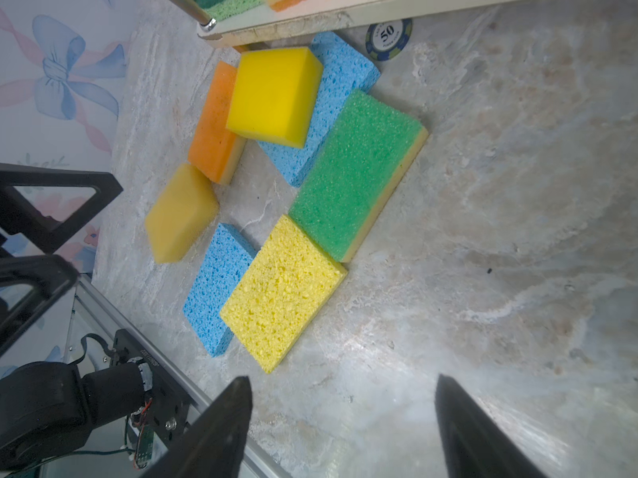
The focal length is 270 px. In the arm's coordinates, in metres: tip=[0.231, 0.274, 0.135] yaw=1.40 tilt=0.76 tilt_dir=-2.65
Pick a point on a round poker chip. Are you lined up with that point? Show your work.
Round poker chip: at (388, 35)
Spot straight below the gripper: (423, 326)
Gap right in the image ≈ -0.018 m
Gap up in the image ≈ 0.221 m
Image right, in the arm's axes = (cos(yaw), sin(yaw)) = (cos(1.40), sin(1.40)) = (0.170, 0.985)
Image up, in the arm's axes = (-sin(yaw), cos(yaw)) = (-0.985, 0.170)
Move = gap right · image right + gap up · image up = -0.018 · (0.170, 0.985) + 0.221 · (-0.985, 0.170) = (-0.221, 0.020) m
New position = tip + move = (0.231, 0.274) + (-0.221, 0.020) = (0.010, 0.294) m
Distance to move = √((-0.221)² + 0.020²) = 0.222 m
Lined up (within 0.02 m)? 0.222 ≥ 0.02, so no
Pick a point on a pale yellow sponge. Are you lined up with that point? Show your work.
Pale yellow sponge: at (292, 277)
Spot straight below the gripper: (423, 326)
Gap right in the image ≈ -0.108 m
Gap up in the image ≈ 0.033 m
Image right, in the arm's axes = (cos(yaw), sin(yaw)) = (cos(1.40), sin(1.40)) = (0.170, 0.985)
Image up, in the arm's axes = (-sin(yaw), cos(yaw)) = (-0.985, 0.170)
Move = gap right · image right + gap up · image up = -0.108 · (0.170, 0.985) + 0.033 · (-0.985, 0.170) = (-0.051, -0.101) m
New position = tip + move = (0.231, 0.274) + (-0.051, -0.101) = (0.180, 0.173) m
Distance to move = √((-0.051)² + (-0.101)²) = 0.113 m
Lined up (within 0.02 m)? 0.113 ≥ 0.02, so no
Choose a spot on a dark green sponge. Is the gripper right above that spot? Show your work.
Dark green sponge: at (375, 140)
Spot straight below the gripper: (423, 326)
Gap right in the image ≈ -0.026 m
Gap up in the image ≈ 0.133 m
Image right, in the arm's axes = (cos(yaw), sin(yaw)) = (cos(1.40), sin(1.40)) = (0.170, 0.985)
Image up, in the arm's axes = (-sin(yaw), cos(yaw)) = (-0.985, 0.170)
Move = gap right · image right + gap up · image up = -0.026 · (0.170, 0.985) + 0.133 · (-0.985, 0.170) = (-0.135, -0.003) m
New position = tip + move = (0.231, 0.274) + (-0.135, -0.003) = (0.096, 0.271) m
Distance to move = √((-0.135)² + (-0.003)²) = 0.135 m
Lined up (within 0.02 m)? 0.135 ≥ 0.02, so no
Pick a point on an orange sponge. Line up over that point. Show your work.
Orange sponge: at (215, 150)
Spot straight below the gripper: (423, 326)
Gap right in the image ≈ -0.217 m
Gap up in the image ≈ 0.165 m
Image right, in the arm's axes = (cos(yaw), sin(yaw)) = (cos(1.40), sin(1.40)) = (0.170, 0.985)
Image up, in the arm's axes = (-sin(yaw), cos(yaw)) = (-0.985, 0.170)
Move = gap right · image right + gap up · image up = -0.217 · (0.170, 0.985) + 0.165 · (-0.985, 0.170) = (-0.199, -0.186) m
New position = tip + move = (0.231, 0.274) + (-0.199, -0.186) = (0.032, 0.088) m
Distance to move = √((-0.199)² + (-0.186)²) = 0.272 m
Lined up to begin with (within 0.02 m)? 0.272 ≥ 0.02, so no
